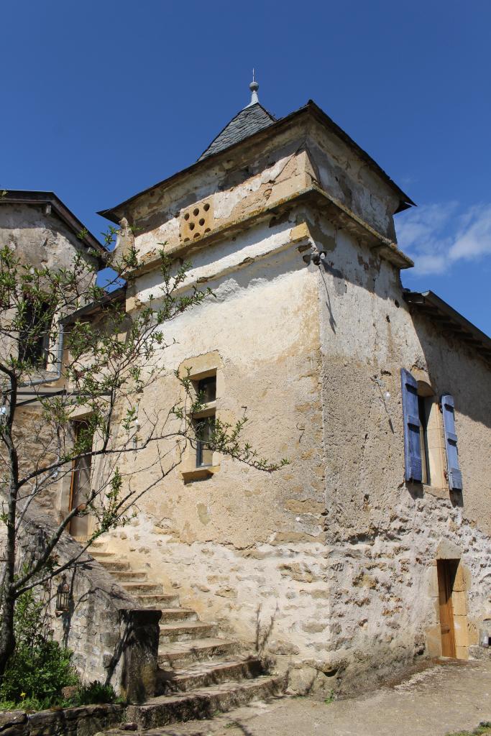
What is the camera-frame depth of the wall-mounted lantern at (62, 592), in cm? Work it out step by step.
Edges: (64, 574), (61, 615)
Real size across the line of sight ≈ 36.8 cm
Size in pixels = √((64 - 61)² + (615 - 574)²) = 41 px
Focal length ≈ 590 px
Distance from the camera = focal length · real size / size in pixels = 590 · 36.8 / 41 = 529.6 cm
